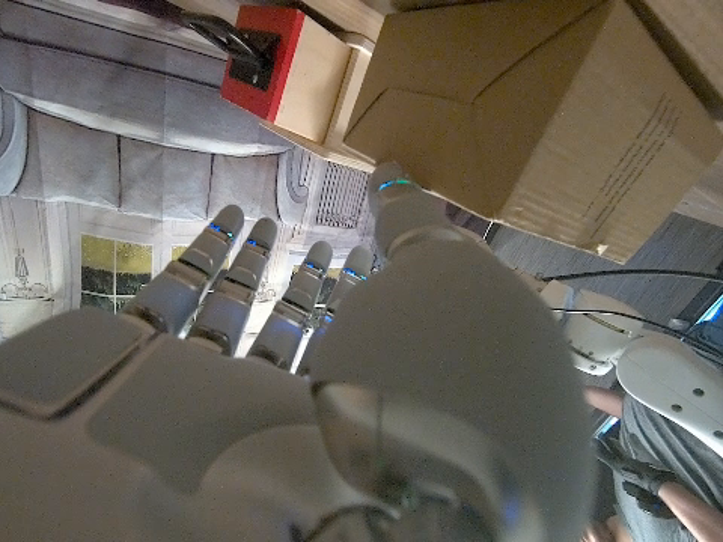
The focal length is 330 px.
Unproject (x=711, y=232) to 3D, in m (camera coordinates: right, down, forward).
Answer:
(1.493, -0.149, 1.690)

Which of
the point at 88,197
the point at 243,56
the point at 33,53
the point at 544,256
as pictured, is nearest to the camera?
the point at 243,56

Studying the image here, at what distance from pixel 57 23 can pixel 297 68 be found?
1.827ft

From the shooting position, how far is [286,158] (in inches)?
32.37

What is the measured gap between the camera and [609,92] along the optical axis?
158 mm

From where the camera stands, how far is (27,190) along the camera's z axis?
58.8 cm

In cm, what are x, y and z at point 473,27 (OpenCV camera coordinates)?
(5.4, -11.3, 18.1)

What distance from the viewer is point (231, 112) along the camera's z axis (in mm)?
705

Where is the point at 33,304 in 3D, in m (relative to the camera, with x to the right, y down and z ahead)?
(-0.767, 0.073, 0.682)

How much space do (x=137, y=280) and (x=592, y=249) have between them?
0.844m

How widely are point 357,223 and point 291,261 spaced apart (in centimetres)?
22.3

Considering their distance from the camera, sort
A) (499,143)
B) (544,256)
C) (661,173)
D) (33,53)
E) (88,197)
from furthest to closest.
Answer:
(544,256) > (88,197) > (33,53) > (661,173) > (499,143)

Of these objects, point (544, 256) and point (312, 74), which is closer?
point (312, 74)

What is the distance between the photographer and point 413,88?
0.685 feet

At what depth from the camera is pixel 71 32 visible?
0.539 m

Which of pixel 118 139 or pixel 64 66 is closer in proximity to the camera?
pixel 64 66

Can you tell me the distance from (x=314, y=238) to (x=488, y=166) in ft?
2.684

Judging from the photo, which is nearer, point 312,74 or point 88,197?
point 312,74

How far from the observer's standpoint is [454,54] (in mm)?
188

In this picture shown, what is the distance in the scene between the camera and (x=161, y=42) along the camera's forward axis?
0.600 meters

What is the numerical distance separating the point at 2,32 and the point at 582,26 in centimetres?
81.4

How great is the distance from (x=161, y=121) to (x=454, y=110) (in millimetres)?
678

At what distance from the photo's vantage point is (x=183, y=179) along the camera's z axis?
69.8 centimetres
